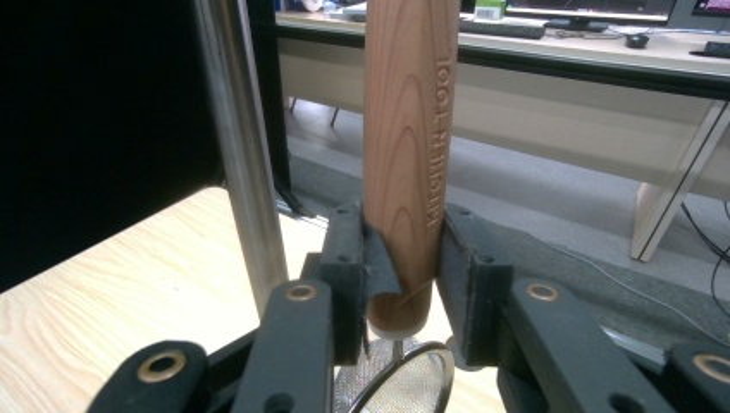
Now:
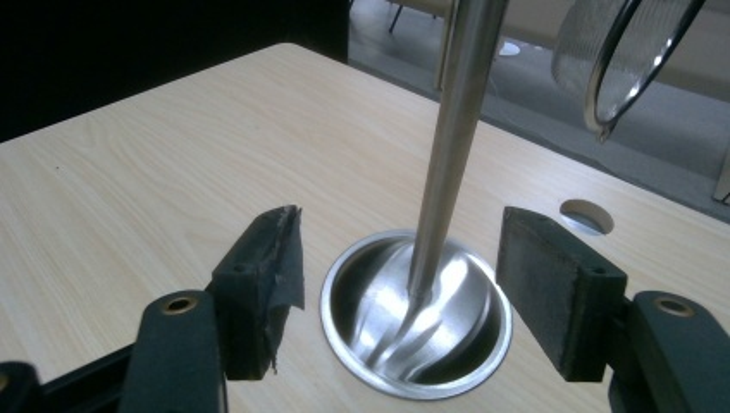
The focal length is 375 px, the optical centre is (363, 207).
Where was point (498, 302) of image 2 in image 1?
out of view
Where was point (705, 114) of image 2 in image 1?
[612, 178]
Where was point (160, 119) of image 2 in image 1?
[82, 289]
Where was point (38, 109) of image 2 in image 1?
out of view
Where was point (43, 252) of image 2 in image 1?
out of view
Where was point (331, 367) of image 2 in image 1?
out of view
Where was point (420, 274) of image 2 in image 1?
out of view
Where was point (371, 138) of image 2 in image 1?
hidden
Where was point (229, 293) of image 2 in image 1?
on the gripper
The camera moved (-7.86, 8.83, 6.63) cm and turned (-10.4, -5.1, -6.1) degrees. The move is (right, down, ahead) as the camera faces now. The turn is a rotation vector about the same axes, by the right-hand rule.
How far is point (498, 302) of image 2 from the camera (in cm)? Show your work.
In image 1: out of view, so can't triangulate
Depth by eye ≈ 28.9 cm
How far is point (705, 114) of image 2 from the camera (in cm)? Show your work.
In image 1: (612, 178)
Lens distortion: small
Without the rotation = (612, 178) rotated by (10.4, 5.1, 6.1) degrees = (676, 135)
Parallax in x = 676 − 705 = -29 px
Pixels from centre = 676 − 363 = 313 px
Depth = (focal length × move right − pixels from centre × move ahead) ÷ parallax = (375 × (-7.86) − 313 × 6.63) ÷ (-29) = (-2947.5 − 2075.19) ÷ (-29) = -5022.69 ÷ (-29) = 173.2 cm
